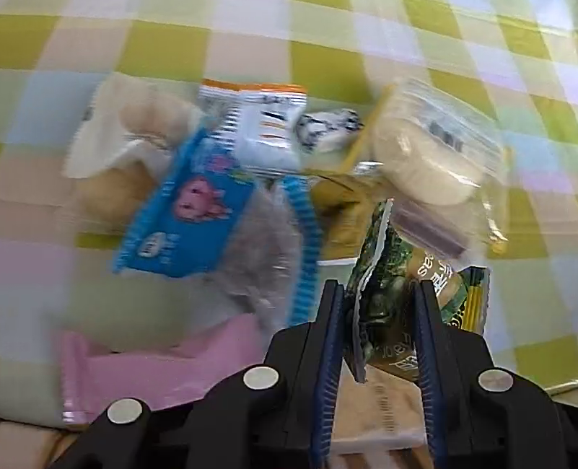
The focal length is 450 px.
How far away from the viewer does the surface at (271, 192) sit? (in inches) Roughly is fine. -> 7 in
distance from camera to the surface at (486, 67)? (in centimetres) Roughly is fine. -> 35 cm
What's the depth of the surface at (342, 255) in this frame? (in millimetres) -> 197 mm
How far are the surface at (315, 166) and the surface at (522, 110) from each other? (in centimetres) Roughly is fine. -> 21 cm
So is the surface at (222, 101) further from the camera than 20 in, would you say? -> no
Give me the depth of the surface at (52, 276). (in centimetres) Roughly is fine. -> 19 cm
